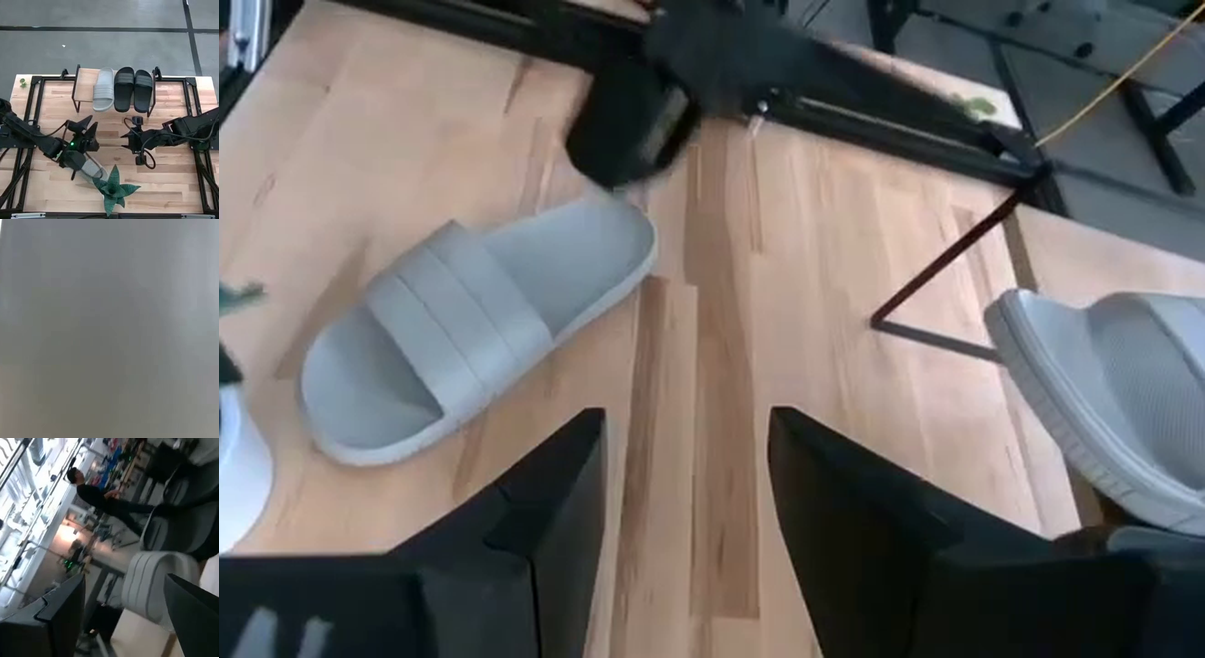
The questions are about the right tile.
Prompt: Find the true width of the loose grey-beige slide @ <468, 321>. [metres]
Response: 0.100 m

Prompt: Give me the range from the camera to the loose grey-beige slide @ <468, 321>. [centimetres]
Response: 33.0 cm

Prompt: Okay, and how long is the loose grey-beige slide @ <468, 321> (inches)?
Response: 9.9 in

